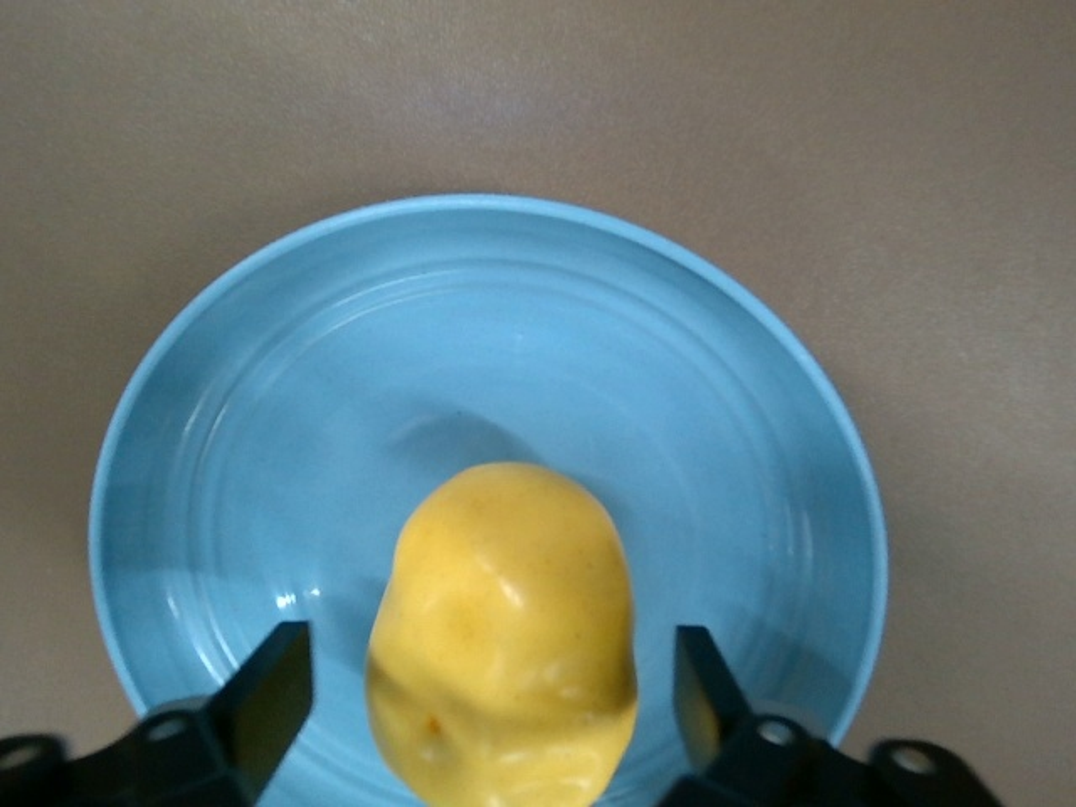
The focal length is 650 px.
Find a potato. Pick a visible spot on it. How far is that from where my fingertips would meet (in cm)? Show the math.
Where the fingertips would meet: pixel (499, 643), depth ≈ 16.4 cm
Potato: pixel (505, 656), depth ≈ 13.0 cm
Forward = object depth - fingertip depth = 13.0 - 16.4 = -3.4 cm
Right of the fingertips ≈ 0.3 cm
Down from the fingertips ≈ -0.9 cm
Distance = √(forward² + right² + down²) = √((-3.4)² + 0.3² + (-0.9)²) = 3.5 cm
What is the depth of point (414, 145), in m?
0.159
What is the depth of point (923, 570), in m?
0.181
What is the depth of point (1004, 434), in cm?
17.1
